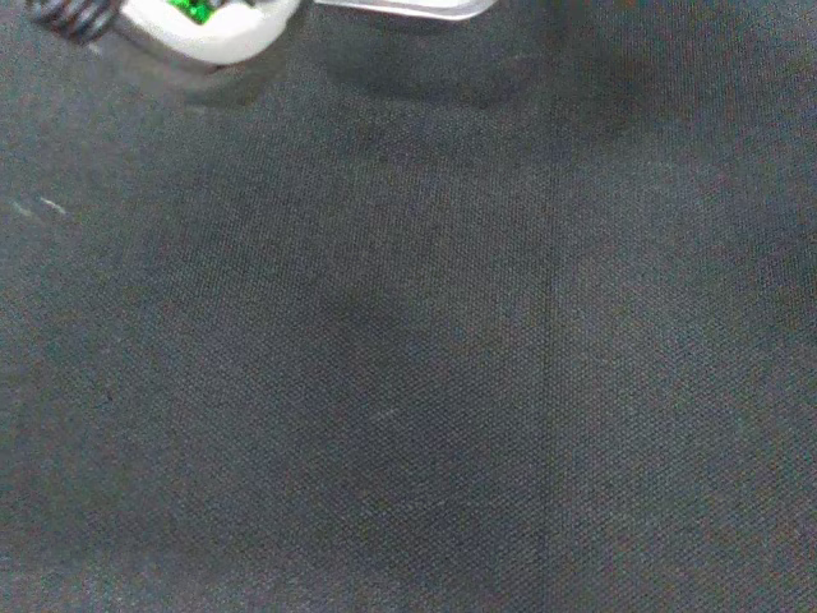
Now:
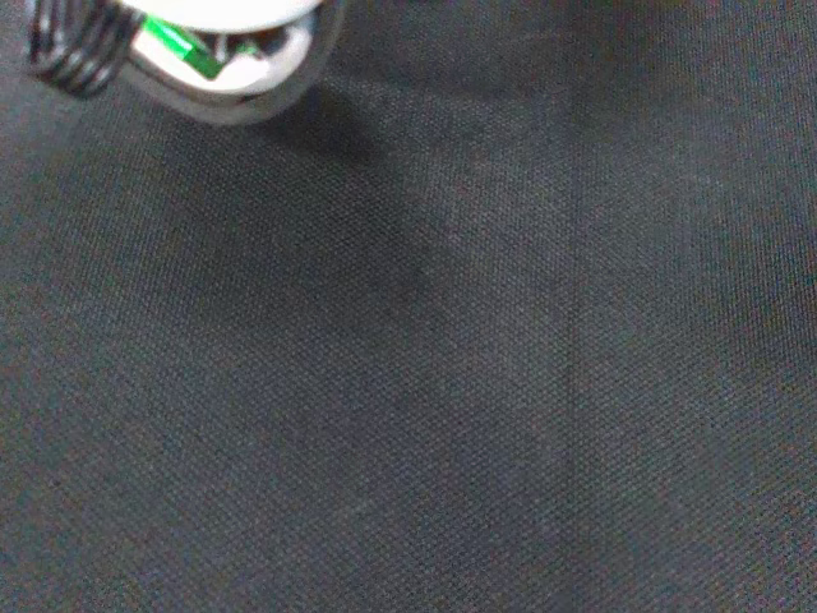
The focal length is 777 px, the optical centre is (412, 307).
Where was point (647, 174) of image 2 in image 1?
[613, 166]
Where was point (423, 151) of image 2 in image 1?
[430, 153]
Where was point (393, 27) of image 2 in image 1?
[407, 53]
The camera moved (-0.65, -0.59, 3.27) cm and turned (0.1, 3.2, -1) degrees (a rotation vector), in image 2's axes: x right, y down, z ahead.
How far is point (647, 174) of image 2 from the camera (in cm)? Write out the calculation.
Match in image 1: (613, 166)
Lens distortion: small
With the camera's turn undone = (613, 166) rotated by (-0.1, -3.2, 1) degrees = (570, 172)
Parallax in x = 570 - 647 = -77 px
Pixels from centre = 570 - 412 = 158 px
Depth = (focal length · move right - pixels from centre · move ahead) / parallax = (777 · (-0.65) - 158 · 3.27) / (-77) = (-505.05 - 516.66) / (-77) = -1021.71 / (-77) = 13.3 cm
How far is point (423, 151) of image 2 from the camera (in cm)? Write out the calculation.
Match in image 1: (430, 153)
Lens distortion: small
With the camera's turn undone = (430, 153) rotated by (-0.1, -3.2, 1) degrees = (389, 154)
Parallax in x = 389 - 423 = -34 px
Pixels from centre = 389 - 412 = -23 px
Depth = (focal length · move right - pixels from centre · move ahead) / parallax = (777 · (-0.65) - (-23) · 3.27) / (-34) = (-505.05 - (-75.21)) / (-34) = -429.84 / (-34) = 12.6 cm
